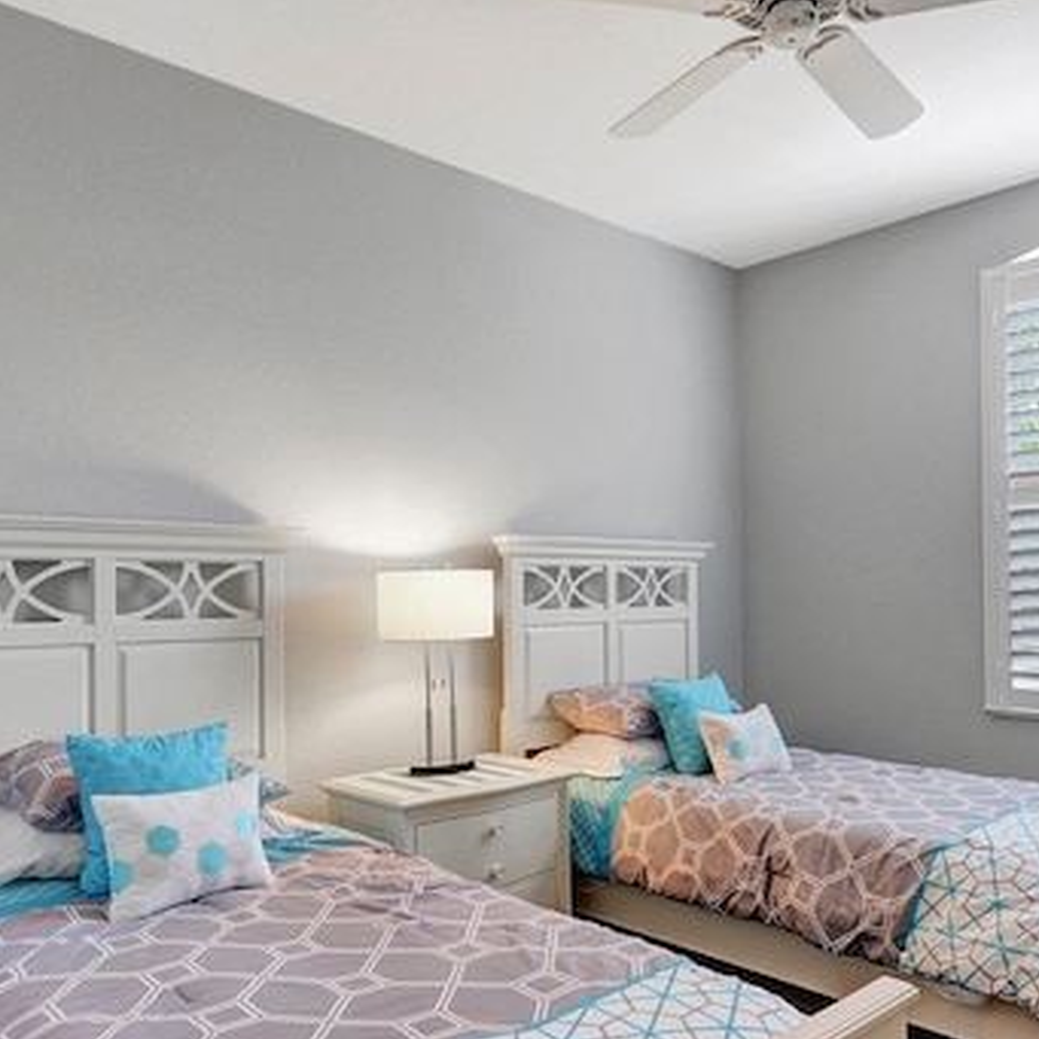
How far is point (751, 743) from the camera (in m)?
3.225
